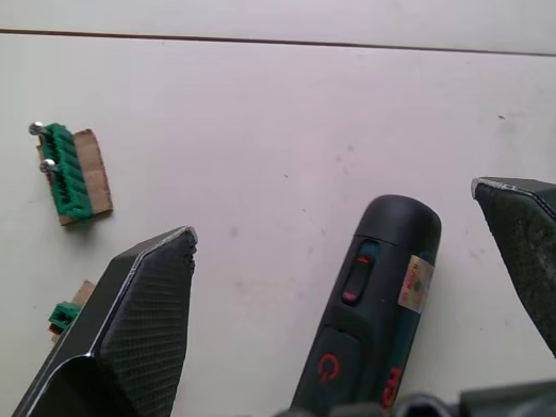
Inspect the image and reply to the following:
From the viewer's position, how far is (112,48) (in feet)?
0.67

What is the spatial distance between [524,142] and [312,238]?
0.12 m

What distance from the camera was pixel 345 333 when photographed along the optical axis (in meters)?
0.14

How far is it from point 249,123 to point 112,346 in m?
0.15

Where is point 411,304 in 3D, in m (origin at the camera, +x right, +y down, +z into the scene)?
(0.048, 0.034, 0.148)

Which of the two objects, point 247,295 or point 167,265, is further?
point 247,295

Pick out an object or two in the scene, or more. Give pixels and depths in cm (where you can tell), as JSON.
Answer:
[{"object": "electric screwdriver", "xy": [370, 326], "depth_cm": 14.4}, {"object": "green connector block", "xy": [64, 315]}]

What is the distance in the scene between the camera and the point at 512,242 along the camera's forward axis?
0.278ft

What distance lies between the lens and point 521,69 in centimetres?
20.3

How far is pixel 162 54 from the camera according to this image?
0.20 metres

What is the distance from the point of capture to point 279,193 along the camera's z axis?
0.19 m

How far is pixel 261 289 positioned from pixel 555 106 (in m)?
0.17

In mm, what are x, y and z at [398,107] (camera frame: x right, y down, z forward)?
(59, -49, 200)

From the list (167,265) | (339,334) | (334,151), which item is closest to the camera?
(167,265)

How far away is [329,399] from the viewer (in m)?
0.14

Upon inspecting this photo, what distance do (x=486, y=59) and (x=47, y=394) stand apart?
225 mm

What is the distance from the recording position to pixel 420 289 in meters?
0.15

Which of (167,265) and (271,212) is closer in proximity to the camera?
(167,265)
